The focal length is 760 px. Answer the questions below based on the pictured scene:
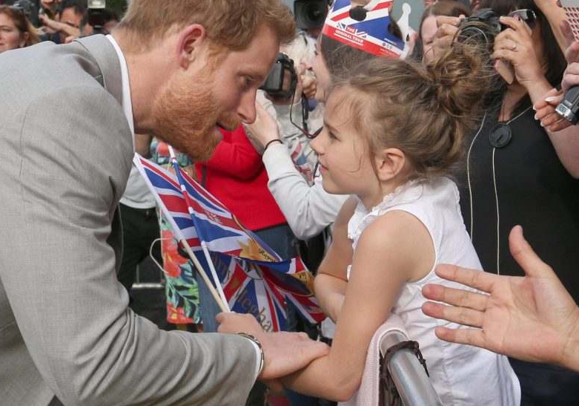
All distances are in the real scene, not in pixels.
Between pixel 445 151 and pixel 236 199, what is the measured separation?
1.95 m

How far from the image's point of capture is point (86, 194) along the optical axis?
1656 mm

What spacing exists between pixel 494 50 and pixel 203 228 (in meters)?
1.34

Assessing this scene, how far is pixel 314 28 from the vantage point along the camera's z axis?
212 inches

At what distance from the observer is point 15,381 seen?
1.96 metres

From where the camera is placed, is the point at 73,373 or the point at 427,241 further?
the point at 427,241

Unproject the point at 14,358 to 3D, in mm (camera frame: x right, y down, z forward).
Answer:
(-702, 396, 1948)

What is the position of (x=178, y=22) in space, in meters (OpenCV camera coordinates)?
(-0.32, -0.52, 2.17)

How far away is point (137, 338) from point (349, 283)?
1.90 feet

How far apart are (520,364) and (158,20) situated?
164cm

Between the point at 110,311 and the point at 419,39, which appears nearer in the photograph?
the point at 110,311

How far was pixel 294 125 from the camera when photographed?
4.15 metres

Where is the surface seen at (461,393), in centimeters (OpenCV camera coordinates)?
(46, 50, 205)

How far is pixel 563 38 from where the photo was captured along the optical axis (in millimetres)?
2693

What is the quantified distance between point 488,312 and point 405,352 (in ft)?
0.66

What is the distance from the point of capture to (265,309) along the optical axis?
11.3 ft

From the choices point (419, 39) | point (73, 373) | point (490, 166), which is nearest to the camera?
point (73, 373)

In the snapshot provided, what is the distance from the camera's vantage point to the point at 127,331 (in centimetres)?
170

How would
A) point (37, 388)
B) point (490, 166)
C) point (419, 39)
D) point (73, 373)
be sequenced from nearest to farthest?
point (73, 373) < point (37, 388) < point (490, 166) < point (419, 39)

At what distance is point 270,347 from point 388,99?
785 mm

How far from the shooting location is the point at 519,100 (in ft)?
9.36

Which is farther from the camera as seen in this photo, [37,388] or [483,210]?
[483,210]

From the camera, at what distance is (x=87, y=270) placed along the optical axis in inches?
63.6
